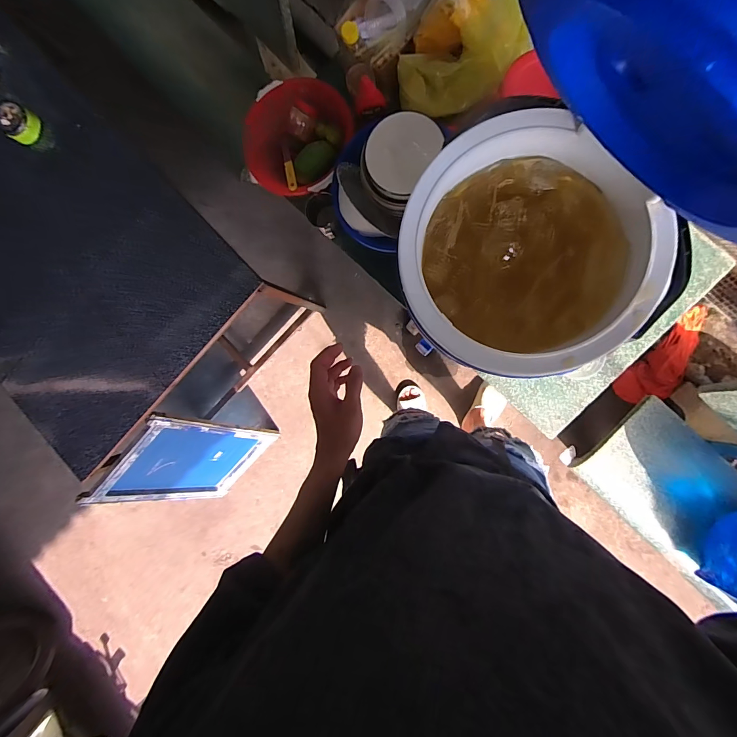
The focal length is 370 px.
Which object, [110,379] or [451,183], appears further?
[110,379]

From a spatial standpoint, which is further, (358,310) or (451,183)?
(358,310)

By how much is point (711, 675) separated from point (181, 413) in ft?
6.153

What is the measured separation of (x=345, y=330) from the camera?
5.093 feet

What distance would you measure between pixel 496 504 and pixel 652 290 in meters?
0.307

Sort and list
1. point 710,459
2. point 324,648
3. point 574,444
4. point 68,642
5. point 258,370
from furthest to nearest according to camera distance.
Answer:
point 68,642, point 258,370, point 574,444, point 710,459, point 324,648

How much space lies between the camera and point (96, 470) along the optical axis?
1.122 meters

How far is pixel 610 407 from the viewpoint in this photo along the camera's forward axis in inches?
55.14

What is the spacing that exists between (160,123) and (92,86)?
0.228 meters

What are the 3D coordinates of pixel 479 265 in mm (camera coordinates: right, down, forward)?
(155, -143, 510)

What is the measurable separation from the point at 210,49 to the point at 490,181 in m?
1.420

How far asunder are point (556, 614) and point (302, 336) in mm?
1386

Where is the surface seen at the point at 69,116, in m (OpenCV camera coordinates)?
(-0.950, -0.802, 1.163)

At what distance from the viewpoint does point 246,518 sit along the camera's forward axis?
1583mm

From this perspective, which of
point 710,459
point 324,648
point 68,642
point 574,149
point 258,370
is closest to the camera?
point 324,648

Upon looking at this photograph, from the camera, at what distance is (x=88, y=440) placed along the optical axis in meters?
1.091

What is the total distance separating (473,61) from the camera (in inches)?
26.25

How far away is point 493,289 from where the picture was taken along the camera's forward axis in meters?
0.516

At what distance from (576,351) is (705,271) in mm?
642

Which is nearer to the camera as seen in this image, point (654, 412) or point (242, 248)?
point (654, 412)

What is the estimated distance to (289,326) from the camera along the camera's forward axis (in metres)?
1.564

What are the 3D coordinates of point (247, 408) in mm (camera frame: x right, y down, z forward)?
(-543, 181, 1641)

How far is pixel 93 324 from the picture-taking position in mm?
1290
